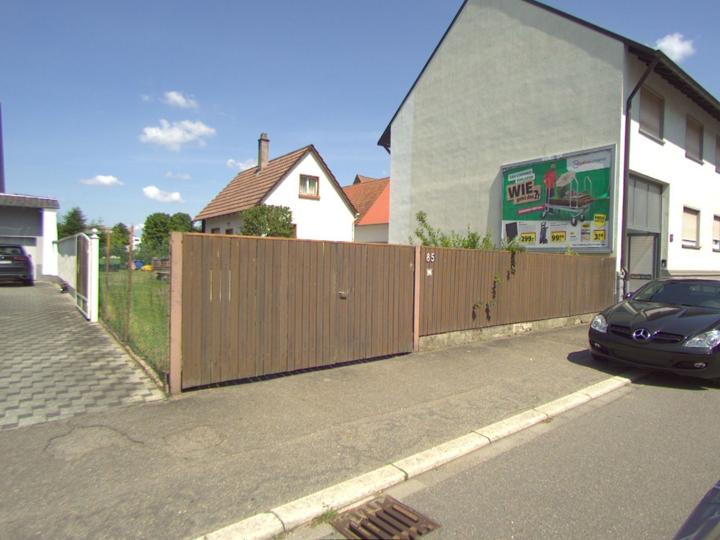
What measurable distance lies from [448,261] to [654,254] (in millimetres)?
11211

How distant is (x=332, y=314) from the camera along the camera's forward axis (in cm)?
592

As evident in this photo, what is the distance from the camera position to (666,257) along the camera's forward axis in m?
14.6

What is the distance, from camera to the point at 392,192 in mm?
19959

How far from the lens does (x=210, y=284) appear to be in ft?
16.0

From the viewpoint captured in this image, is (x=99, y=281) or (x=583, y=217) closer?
(x=99, y=281)

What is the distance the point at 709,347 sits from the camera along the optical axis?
5.32 meters

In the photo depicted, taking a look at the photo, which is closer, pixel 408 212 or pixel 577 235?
pixel 577 235

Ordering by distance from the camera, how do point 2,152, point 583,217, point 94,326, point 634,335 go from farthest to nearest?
point 2,152, point 583,217, point 94,326, point 634,335

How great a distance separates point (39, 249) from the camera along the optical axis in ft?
74.7

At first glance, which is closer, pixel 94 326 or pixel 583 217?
pixel 94 326

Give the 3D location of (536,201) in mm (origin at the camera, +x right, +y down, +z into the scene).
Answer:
(5564, -2064, 13923)

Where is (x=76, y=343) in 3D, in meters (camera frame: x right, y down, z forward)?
(-4.42, 1.10, 7.08)

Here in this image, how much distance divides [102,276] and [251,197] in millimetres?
11614

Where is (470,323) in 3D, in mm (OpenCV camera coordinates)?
(1952, 905, 7811)

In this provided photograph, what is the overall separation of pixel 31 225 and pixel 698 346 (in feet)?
88.2

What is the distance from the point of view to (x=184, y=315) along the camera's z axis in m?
4.68

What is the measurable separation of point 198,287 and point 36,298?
11.3m

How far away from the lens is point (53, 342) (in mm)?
7162

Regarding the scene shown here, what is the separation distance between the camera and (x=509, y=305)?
8589mm

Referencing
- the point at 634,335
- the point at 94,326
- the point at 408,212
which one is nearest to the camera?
the point at 634,335

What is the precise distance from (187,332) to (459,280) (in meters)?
4.56

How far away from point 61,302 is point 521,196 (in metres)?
13.9
